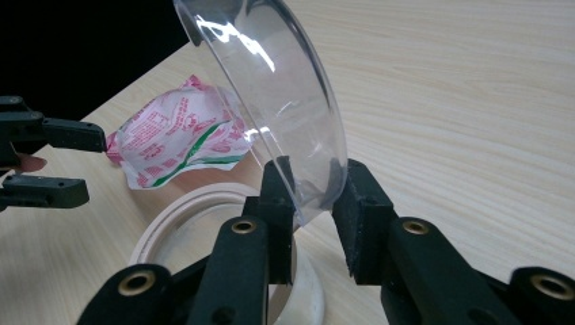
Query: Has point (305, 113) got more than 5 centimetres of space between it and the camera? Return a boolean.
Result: true
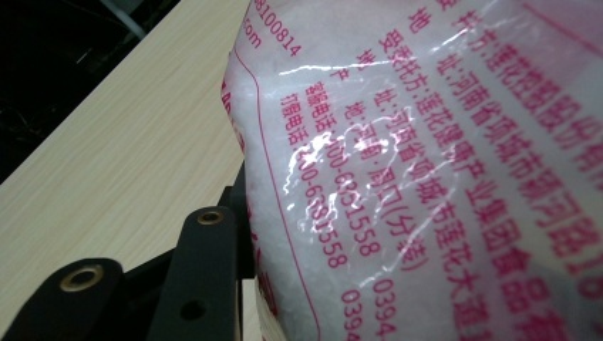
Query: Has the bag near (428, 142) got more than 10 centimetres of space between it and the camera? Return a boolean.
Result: false
